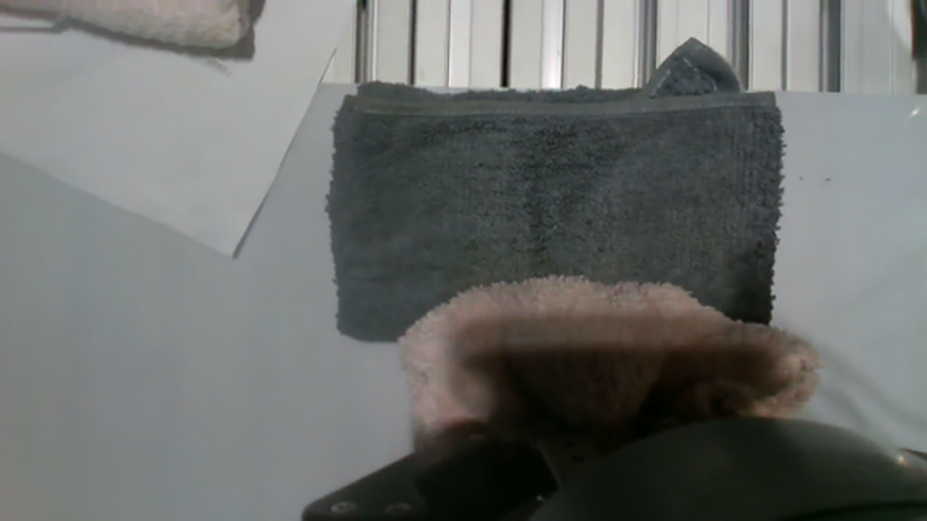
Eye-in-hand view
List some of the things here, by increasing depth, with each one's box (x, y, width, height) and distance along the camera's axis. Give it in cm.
1. gray towel: [327, 41, 457, 301]; 27.2 cm
2. white paper sheet: [0, 0, 352, 255]; 32.1 cm

